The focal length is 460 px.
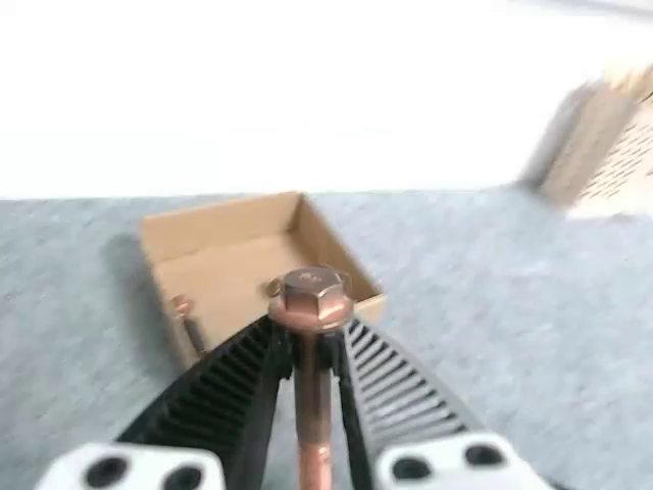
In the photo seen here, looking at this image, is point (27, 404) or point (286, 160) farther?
point (286, 160)

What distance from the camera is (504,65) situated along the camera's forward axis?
0.490 metres

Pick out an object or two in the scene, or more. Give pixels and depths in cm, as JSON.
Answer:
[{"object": "bolt", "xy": [312, 407], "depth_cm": 12.4}]

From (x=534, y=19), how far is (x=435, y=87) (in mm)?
114

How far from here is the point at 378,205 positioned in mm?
544

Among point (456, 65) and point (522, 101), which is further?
point (522, 101)

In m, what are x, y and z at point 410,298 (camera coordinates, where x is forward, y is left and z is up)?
(0.438, -0.080, -0.051)

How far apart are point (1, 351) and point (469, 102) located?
0.489m

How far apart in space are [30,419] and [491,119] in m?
0.518

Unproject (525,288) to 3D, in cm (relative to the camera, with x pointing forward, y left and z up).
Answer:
(47.8, -20.6, -4.5)

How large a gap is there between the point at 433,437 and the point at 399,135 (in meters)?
0.465

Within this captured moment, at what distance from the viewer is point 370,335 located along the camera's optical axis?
0.109m

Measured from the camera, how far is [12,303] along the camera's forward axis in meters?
0.355

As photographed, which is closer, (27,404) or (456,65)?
(27,404)

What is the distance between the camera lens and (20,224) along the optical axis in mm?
420

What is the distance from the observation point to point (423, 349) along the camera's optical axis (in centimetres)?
39.5

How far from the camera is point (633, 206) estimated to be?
1.993 ft

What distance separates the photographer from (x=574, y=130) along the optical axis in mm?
574
